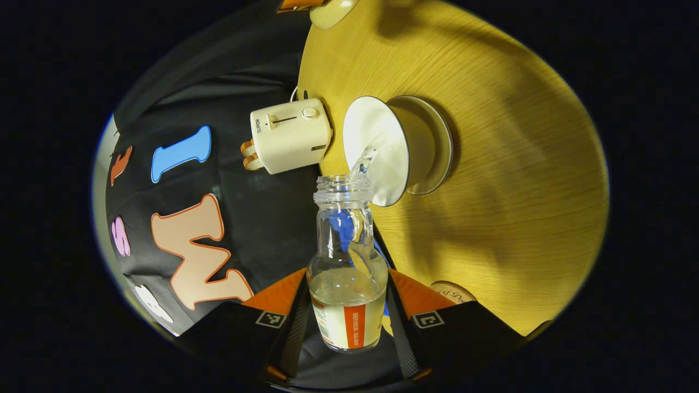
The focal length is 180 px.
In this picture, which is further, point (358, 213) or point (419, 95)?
point (419, 95)

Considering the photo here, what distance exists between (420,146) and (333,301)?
0.442 ft

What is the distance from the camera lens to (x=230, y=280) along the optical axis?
368mm

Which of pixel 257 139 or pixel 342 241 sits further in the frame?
pixel 257 139

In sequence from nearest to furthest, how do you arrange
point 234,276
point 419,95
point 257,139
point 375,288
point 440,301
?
point 440,301 → point 375,288 → point 419,95 → point 257,139 → point 234,276

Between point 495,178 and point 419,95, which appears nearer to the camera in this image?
point 495,178

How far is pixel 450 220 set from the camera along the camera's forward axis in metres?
0.154

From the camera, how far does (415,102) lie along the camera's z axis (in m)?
0.125

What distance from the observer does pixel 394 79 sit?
15.3cm

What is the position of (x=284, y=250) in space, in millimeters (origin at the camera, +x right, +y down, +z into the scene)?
(-185, 164, 445)

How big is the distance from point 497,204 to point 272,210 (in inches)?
18.87

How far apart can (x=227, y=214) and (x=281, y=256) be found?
203 mm

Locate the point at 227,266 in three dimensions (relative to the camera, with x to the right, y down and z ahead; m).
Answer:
(-0.353, 0.218, 0.377)

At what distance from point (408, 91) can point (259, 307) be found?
23.9 cm

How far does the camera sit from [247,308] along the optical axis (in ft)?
0.207

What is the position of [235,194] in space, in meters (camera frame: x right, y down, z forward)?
(-0.323, -0.015, 0.415)

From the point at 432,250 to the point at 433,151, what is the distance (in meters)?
0.133

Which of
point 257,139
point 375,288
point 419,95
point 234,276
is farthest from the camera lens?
point 234,276

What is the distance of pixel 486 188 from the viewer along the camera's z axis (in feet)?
0.358

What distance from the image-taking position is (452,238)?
15.5cm

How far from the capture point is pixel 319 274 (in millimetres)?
102

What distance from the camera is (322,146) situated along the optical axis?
365 millimetres

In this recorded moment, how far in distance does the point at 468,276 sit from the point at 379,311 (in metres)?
0.110
